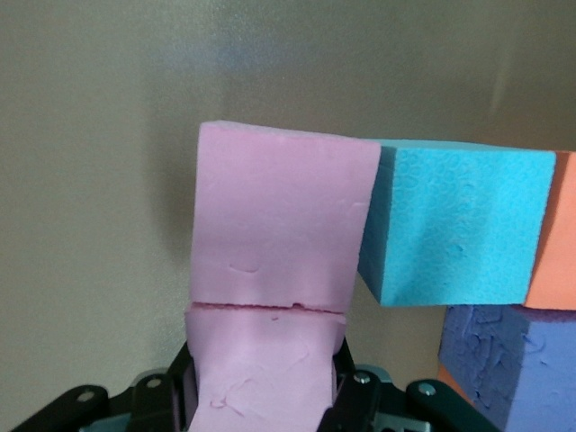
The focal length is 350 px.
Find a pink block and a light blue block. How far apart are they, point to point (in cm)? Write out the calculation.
Pink block: pixel (283, 195), depth: about 11.2 cm
Light blue block: pixel (456, 211), depth: about 12.1 cm
Difference in the image plane: about 6.1 cm
Depth difference = 12.1 - 11.2 = 0.9 cm
Distance = sqrt(difference in the image plane^2 + depth difference^2) = sqrt(6.1^2 + 0.9^2) = 6.2 cm
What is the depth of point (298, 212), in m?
0.11
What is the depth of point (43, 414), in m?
0.10
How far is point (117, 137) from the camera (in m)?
0.16
